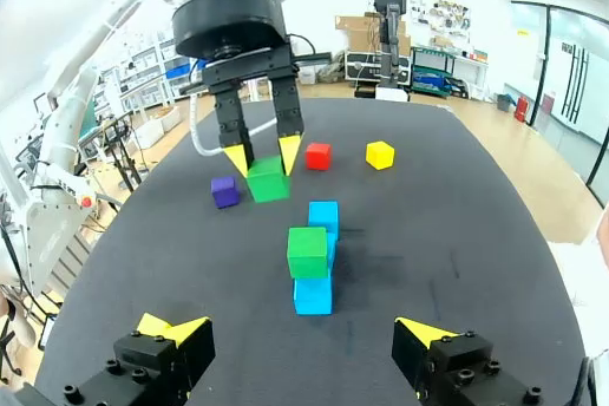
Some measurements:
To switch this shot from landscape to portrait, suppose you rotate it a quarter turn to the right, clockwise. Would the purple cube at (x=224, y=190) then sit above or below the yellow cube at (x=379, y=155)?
Above
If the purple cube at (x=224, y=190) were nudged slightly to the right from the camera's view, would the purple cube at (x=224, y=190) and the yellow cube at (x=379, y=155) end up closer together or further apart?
Closer together
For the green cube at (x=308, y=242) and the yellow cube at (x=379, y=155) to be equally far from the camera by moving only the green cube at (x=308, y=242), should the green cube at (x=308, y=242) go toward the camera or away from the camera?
Away from the camera
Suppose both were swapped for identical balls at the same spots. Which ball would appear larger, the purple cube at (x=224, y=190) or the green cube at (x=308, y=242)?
The green cube
